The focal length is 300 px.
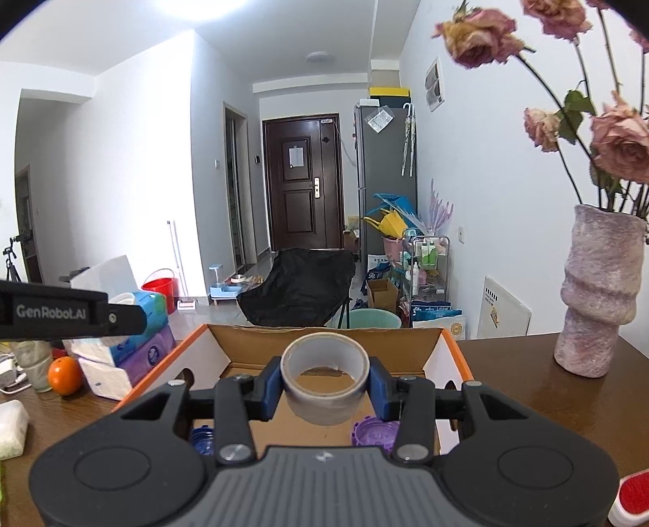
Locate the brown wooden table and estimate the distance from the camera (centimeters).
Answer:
(527, 365), 36.7 centimeters

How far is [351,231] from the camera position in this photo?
4222mm

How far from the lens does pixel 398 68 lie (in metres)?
2.688

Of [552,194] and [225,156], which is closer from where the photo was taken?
[552,194]

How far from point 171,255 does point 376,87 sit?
257.3cm

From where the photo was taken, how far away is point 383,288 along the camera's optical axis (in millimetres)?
2285

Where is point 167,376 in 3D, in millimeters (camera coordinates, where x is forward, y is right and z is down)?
(298, -179, 95)

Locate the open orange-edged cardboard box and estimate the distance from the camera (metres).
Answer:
(454, 353), 0.303 metres

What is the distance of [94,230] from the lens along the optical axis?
2502mm

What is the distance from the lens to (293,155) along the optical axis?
4.219 m

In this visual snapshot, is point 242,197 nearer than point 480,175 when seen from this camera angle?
No

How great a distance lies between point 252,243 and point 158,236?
1.490m

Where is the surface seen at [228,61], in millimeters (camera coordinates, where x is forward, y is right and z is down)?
(2678, -1169, -2766)

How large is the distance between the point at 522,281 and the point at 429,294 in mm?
939

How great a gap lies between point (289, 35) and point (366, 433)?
11.355ft

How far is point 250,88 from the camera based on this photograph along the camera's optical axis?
355.9 centimetres

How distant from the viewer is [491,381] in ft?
1.147

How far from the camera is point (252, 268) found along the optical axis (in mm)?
3682

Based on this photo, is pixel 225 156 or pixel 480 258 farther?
pixel 225 156
